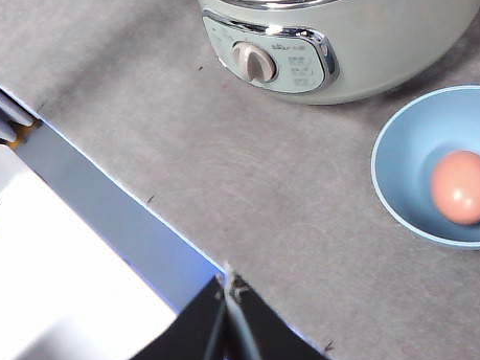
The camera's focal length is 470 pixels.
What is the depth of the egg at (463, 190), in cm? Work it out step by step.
Actual size ≈ 5.3 cm
Endpoints: (463, 151), (463, 224)
Size in pixels = 224 − 151 = 73 px
Distance = focal length × actual size ÷ size in pixels = 470 × 5.3 ÷ 73 = 34.1 cm
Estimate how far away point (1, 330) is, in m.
0.467
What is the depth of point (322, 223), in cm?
39.2
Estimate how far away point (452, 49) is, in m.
0.416
